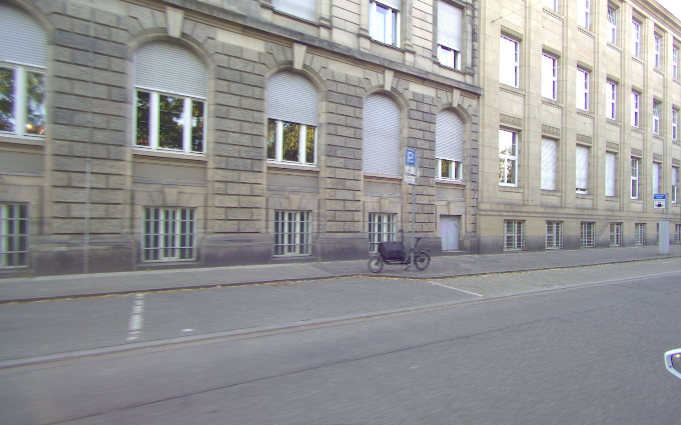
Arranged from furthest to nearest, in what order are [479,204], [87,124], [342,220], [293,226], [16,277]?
1. [479,204]
2. [293,226]
3. [342,220]
4. [87,124]
5. [16,277]

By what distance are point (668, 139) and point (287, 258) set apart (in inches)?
1214

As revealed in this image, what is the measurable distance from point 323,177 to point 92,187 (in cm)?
621

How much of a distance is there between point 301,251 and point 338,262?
1.38 m

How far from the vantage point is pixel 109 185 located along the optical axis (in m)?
8.41

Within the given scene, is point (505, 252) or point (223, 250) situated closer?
point (223, 250)

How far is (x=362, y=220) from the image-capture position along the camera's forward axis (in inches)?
488

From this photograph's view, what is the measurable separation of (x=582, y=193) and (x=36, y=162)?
23576mm

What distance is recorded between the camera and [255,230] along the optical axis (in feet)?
33.7

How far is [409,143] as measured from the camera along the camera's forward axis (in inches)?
522

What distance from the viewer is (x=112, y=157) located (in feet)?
27.8

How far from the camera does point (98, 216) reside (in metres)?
8.34

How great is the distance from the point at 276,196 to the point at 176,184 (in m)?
2.77

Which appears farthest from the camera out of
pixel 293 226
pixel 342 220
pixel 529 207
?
pixel 529 207

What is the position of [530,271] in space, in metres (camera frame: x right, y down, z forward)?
(5.80, 1.67, 10.80)

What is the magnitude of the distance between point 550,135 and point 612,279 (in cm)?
1078

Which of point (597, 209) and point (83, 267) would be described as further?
point (597, 209)

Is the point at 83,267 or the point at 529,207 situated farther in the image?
the point at 529,207

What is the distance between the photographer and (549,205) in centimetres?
1785

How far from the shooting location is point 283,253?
36.2 ft

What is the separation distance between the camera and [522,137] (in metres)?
16.8

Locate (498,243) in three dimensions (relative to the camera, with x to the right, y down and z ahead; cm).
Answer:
(695, 121, 1562)

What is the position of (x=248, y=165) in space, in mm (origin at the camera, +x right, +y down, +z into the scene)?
(-2749, -1391, 10130)
